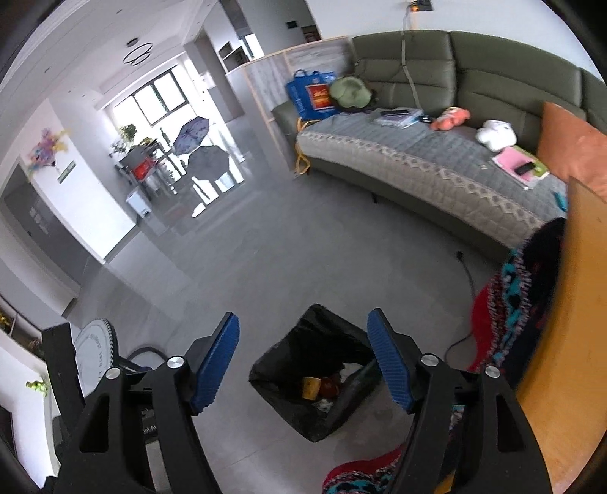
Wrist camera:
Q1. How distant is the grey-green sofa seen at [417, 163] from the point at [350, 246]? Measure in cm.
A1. 54.0

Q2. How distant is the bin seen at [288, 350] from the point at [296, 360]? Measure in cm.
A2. 5.7

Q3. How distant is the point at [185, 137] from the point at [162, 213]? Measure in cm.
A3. 190.1

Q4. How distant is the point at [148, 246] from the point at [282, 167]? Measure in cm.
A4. 159.7

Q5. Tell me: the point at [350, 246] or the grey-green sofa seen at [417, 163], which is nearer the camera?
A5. grey-green sofa seen at [417, 163]

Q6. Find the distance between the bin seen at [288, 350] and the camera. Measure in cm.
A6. 71.0

